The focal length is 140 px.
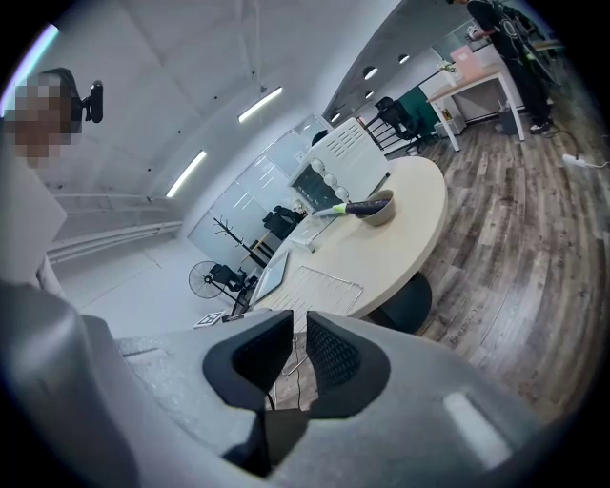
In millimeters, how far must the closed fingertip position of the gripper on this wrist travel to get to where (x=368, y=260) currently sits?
239

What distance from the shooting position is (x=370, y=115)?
341.1 centimetres

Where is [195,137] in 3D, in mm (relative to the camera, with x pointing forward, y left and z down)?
(2489, 2442, -2393)

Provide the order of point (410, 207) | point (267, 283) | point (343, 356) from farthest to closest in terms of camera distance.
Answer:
point (267, 283) → point (410, 207) → point (343, 356)

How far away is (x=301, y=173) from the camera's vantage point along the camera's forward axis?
0.60 metres

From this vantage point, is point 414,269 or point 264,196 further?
point 264,196

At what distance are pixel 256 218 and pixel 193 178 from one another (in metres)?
2.19

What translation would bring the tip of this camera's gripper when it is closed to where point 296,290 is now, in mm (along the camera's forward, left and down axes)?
(317, 4, 100)

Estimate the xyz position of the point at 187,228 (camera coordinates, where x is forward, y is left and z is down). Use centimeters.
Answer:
(358.9, 332.5, -34.5)

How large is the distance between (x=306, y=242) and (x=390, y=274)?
1.067ft

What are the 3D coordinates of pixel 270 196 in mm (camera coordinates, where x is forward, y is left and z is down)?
(3877, 845, -1207)

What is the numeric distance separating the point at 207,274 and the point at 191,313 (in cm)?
89.8

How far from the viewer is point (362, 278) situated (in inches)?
10.45

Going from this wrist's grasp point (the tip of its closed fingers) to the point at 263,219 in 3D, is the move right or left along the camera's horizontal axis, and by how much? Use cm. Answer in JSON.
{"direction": "left", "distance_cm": 99.8}

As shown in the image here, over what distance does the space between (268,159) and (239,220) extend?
1.91 m

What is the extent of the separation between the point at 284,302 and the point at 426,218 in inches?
16.80

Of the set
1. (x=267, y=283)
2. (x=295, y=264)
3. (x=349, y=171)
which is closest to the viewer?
(x=349, y=171)

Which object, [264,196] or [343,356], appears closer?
[343,356]

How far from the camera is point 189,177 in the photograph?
10.823 ft

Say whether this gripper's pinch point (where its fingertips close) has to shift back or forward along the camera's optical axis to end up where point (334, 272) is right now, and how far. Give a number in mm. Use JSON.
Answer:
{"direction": "forward", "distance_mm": 245}

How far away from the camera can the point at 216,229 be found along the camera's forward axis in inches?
147.65

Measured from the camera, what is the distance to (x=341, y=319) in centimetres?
8.7

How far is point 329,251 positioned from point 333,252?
26mm

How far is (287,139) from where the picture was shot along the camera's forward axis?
12.082 feet

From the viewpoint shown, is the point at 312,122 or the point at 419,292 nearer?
the point at 419,292

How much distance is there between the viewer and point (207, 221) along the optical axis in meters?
3.67

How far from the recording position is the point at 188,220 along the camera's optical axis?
11.668 ft
